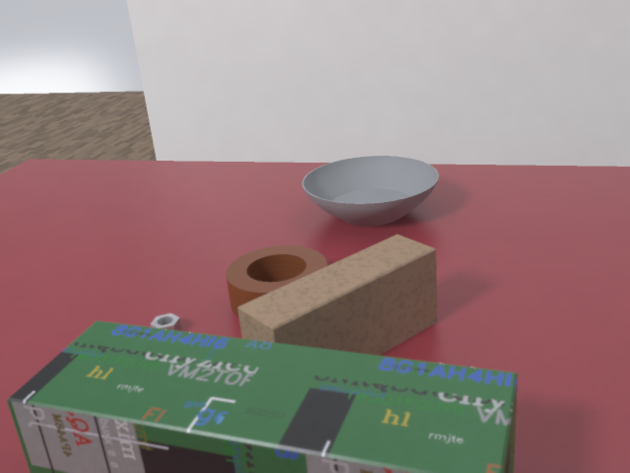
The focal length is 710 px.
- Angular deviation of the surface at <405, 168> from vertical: 34°
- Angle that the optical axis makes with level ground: 24°
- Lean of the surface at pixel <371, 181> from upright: 47°
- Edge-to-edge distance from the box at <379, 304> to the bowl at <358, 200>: 0.080 meters
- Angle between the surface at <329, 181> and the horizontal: 49°
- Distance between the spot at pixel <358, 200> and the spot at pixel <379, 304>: 0.178 meters
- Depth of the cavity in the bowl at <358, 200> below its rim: 0.019 meters
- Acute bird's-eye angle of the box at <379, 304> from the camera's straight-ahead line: 53°
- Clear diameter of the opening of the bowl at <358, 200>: 0.088 meters
